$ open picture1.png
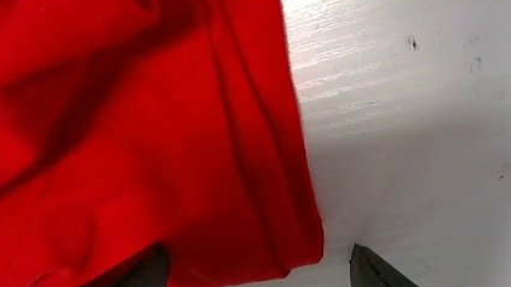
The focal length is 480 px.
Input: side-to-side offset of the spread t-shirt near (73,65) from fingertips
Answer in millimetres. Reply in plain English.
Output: Roughly 48 millimeters to the left.
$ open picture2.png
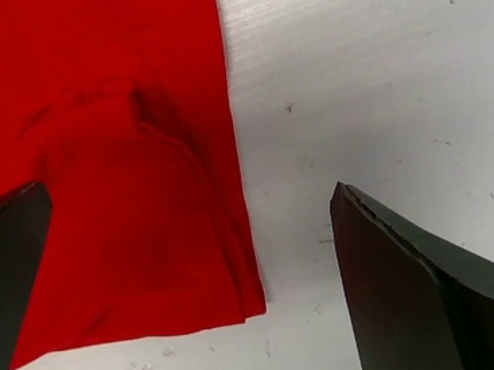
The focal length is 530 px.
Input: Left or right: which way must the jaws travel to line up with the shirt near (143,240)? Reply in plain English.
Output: I'd say left.
